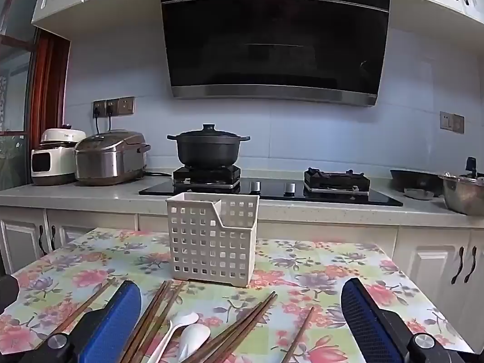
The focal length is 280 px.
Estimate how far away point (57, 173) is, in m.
1.02
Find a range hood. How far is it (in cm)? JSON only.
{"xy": [256, 23], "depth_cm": 91.9}
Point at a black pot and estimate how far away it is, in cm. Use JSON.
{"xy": [208, 148], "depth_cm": 92.4}
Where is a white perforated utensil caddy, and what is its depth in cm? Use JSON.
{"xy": [213, 230], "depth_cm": 46.1}
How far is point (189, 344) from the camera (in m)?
0.30
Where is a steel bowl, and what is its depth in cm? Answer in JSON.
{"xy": [465, 195], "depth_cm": 64.9}
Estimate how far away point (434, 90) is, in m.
1.10
